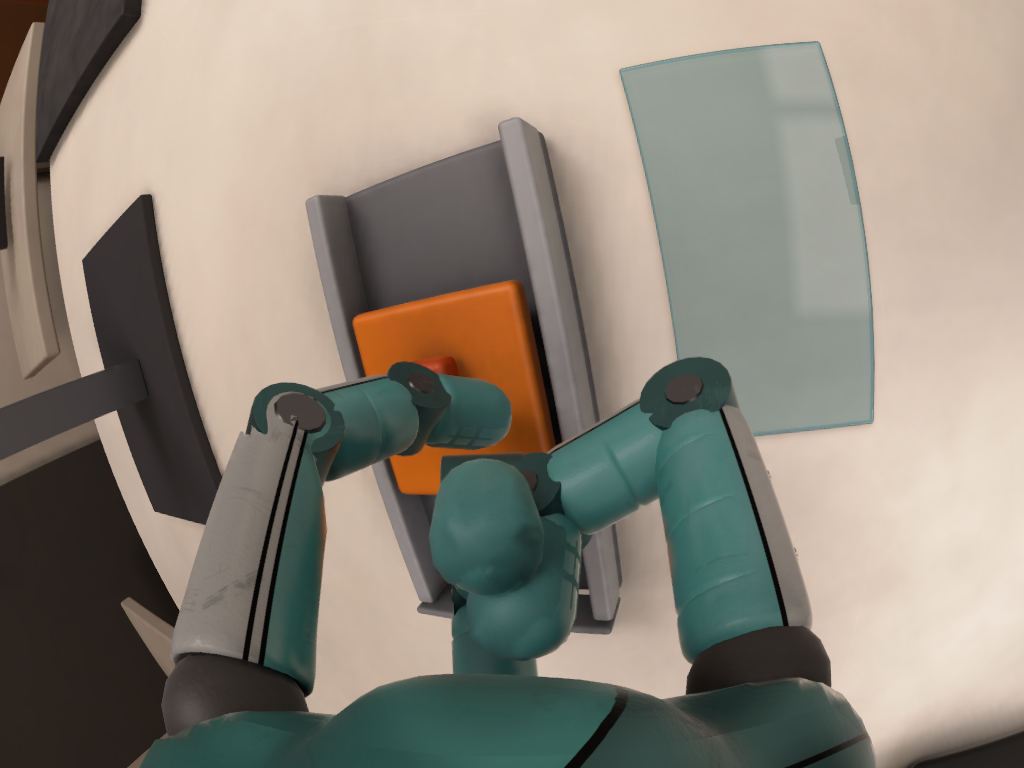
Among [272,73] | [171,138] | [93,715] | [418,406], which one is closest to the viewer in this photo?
[418,406]

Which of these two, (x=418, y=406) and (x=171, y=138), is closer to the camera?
(x=418, y=406)

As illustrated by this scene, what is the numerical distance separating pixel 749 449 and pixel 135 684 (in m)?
2.25

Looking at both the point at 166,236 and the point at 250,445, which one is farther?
the point at 166,236

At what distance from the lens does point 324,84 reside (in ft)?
0.56

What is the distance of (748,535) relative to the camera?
0.186ft

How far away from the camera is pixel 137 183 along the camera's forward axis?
240 mm

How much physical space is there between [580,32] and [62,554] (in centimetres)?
203.1

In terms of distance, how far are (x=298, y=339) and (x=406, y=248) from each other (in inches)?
3.29

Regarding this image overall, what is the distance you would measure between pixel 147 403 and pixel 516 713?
377 mm

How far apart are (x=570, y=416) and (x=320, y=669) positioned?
13.18 inches

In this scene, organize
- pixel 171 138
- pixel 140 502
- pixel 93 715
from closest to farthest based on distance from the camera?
pixel 171 138 → pixel 140 502 → pixel 93 715

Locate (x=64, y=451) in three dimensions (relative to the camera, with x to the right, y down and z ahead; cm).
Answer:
(-167.0, 25.2, 119.6)

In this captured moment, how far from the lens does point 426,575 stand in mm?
196

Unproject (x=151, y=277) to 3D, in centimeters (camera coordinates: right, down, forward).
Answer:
(-23.3, -6.9, 24.0)

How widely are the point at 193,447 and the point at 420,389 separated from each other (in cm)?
25.6

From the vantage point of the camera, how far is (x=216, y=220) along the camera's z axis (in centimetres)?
21.6

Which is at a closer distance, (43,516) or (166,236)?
(166,236)

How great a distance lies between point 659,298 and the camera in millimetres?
150

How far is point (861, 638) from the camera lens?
0.15 metres

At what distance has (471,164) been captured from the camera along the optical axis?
15.1 cm

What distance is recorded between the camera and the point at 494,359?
14.7 centimetres

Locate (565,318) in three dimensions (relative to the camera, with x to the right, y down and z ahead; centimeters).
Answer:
(1.6, -2.0, 14.0)
